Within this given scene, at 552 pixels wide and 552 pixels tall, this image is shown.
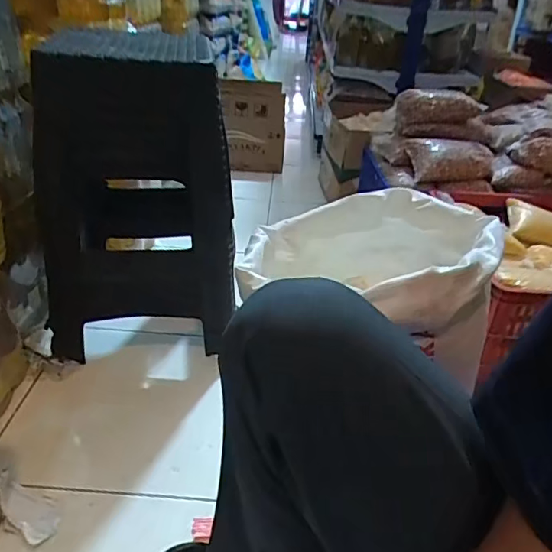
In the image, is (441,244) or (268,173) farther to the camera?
(268,173)

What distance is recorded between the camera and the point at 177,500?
0.790 metres

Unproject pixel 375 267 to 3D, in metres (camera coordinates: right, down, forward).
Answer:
(0.166, -0.015, 0.854)

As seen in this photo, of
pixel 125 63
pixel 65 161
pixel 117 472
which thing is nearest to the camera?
pixel 125 63

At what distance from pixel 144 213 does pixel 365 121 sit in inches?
36.80

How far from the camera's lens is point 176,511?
30.55 inches

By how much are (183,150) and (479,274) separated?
0.691 meters

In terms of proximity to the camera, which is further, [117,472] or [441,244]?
[117,472]

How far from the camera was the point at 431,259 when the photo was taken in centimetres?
82.0

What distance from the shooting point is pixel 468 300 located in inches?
20.79

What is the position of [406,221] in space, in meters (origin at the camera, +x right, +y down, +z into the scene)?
(0.197, -0.083, 0.778)

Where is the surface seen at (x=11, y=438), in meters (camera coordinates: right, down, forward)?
(-0.442, 0.272, 0.859)

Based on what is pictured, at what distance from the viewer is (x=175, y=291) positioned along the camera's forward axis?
984 mm

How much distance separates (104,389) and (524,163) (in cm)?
110.8

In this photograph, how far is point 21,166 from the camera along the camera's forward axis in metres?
1.029

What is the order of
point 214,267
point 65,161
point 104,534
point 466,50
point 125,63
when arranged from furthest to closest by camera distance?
point 466,50 > point 65,161 > point 214,267 > point 125,63 > point 104,534

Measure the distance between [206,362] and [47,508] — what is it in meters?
0.406

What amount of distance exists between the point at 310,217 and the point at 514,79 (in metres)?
2.259

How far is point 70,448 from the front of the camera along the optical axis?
0.897m

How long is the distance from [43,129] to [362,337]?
89.0cm

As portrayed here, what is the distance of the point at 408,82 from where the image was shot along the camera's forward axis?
191.9 centimetres

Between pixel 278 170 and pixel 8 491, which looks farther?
pixel 278 170

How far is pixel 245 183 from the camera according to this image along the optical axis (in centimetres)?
198.5
